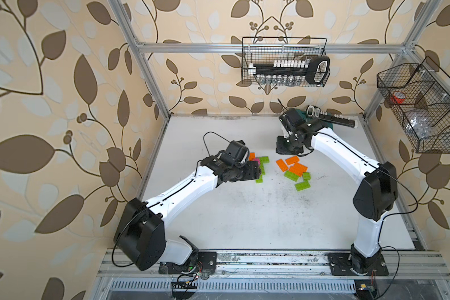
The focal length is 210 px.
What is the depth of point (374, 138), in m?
1.179
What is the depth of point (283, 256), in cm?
78.1
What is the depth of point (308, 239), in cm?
81.8
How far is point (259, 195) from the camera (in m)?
0.924
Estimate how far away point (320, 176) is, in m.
0.980
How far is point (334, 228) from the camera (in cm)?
84.1
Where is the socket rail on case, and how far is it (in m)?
(312, 111), 1.161 m
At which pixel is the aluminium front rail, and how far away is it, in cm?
(298, 264), 76.7 cm
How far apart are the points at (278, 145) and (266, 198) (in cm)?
27.5
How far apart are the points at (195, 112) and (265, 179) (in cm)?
59.9
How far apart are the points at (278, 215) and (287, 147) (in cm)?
31.1
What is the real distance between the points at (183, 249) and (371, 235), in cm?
53.3
